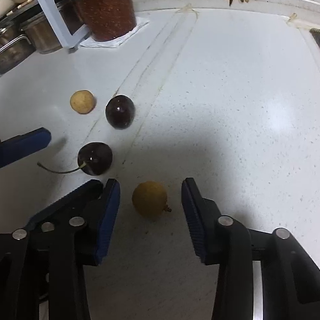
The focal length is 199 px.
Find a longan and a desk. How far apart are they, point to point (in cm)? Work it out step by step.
Longan: at (149, 199), depth: about 11.5 cm
Desk: at (243, 110), depth: about 16.1 cm
Offset in the image plane: about 10.2 cm
Depth offset = 16.1 - 11.5 = 4.6 cm
Total distance = sqrt(offset in the image plane^2 + depth offset^2) = sqrt(10.2^2 + 4.6^2) = 11.2 cm
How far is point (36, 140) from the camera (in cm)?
13.9
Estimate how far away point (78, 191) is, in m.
0.11
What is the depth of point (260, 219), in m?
0.11
